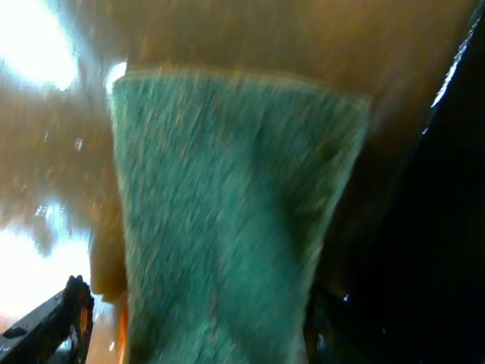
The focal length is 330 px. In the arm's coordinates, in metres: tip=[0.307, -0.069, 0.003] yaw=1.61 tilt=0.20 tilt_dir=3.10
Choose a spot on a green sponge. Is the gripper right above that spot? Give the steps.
Green sponge: at (226, 203)
Going straight down, the gripper lands at: (194, 299)
Gap right in the picture ≈ 0.008 m
Gap up in the picture ≈ 0.031 m
Picture right, in the arm's axes = (cos(yaw), sin(yaw)) = (cos(1.61), sin(1.61)) = (-0.039, 0.999)
Picture up, in the arm's axes = (-sin(yaw), cos(yaw)) = (-0.999, -0.039)
Move = gap right · picture right + gap up · picture up = 0.008 · (-0.039, 0.999) + 0.031 · (-0.999, -0.039) = (-0.031, 0.007) m
Goal = tip + move = (0.307, -0.069) + (-0.031, 0.007) = (0.276, -0.062) m
Distance to move = √((-0.031)² + 0.007²) = 0.032 m
Lined up (within 0.02 m)? 0.032 ≥ 0.02, so no
